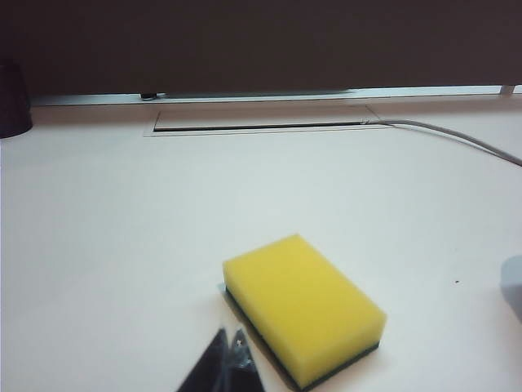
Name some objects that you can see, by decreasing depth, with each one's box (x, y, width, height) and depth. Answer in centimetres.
black cylindrical object: [0, 60, 33, 78], 55.5 cm
gray cable: [363, 119, 159, 48], 55.5 cm
yellow sponge: [223, 234, 163, 155], 23.9 cm

